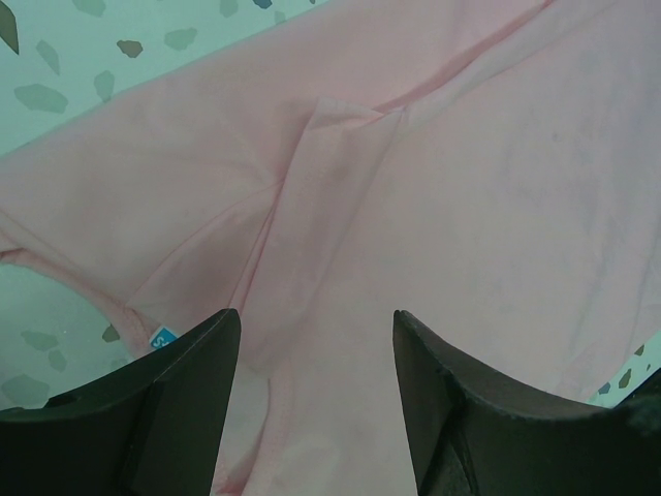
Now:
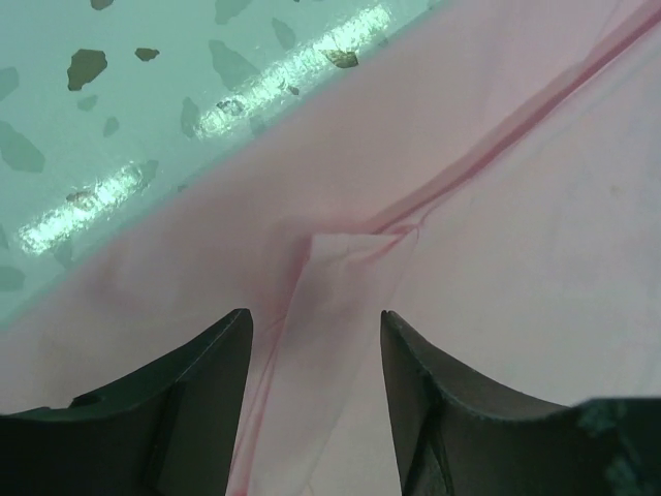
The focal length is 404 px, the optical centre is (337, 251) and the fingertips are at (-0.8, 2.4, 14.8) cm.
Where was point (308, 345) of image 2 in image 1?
[302, 209]
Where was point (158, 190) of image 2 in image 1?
[194, 53]
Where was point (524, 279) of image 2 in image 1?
[485, 194]
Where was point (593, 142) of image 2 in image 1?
[537, 90]
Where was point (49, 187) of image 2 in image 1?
[103, 29]
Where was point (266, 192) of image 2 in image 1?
[281, 72]
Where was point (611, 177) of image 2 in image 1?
[553, 124]
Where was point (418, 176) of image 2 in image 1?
[400, 80]
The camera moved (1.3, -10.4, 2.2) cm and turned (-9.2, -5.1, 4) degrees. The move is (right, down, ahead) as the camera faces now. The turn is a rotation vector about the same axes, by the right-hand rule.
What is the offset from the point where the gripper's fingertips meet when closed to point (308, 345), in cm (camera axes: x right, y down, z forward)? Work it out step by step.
In image 1: (302, 209)
Lens distortion: small
With the camera's turn undone = (302, 209) rotated by (9.2, 5.1, -4) degrees = (332, 143)
Disparity in y = 143 - 345 = -202 px
Pixels from centre = 143 - 251 = -108 px
Depth = (focal length * move down - pixels from centre * move ahead) / disparity = (404 * (-10.4) - (-108) * 2.2) / (-202) = (-4201.6 - (-237.6)) / (-202) = -3964 / (-202) = 19.6 cm
Right of the camera = (x - centre x) * depth / focal length = (308 - 337) * 19.6 / 404 = -1.4 cm
Down from the camera = (y - centre y) * depth / focal length = (345 - 251) * 19.6 / 404 = 4.6 cm
From the fingertips = (right, down, depth) - fingertips = (-1.4, 4.6, 19.6) - (-0.8, 2.4, 14.8) = (-0.6, 2.2, 4.8) cm
Would the fingertips close on that exact spot? no
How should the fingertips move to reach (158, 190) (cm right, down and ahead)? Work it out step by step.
In image 1: (194, 53)
Lens distortion: small
With the camera's turn undone = (194, 53) rotated by (9.2, 5.1, -4) degrees = (205, -17)
Disparity in y = -17 - 190 = -207 px
Pixels from centre = -17 - 251 = -268 px
Depth = (focal length * move down - pixels from centre * move ahead) / disparity = (404 * (-10.4) - (-268) * 2.2) / (-207) = (-4201.6 - (-589.6)) / (-207) = -3612 / (-207) = 17.4 cm
Right of the camera = (x - centre x) * depth / focal length = (158 - 337) * 17.4 / 404 = -7.7 cm
Down from the camera = (y - centre y) * depth / focal length = (190 - 251) * 17.4 / 404 = -2.6 cm
From the fingertips = (right, down, depth) - fingertips = (-7.7, -2.6, 17.4) - (-0.8, 2.4, 14.8) = (-6.9, -5.0, 2.6) cm
Would the fingertips close on that exact spot? no
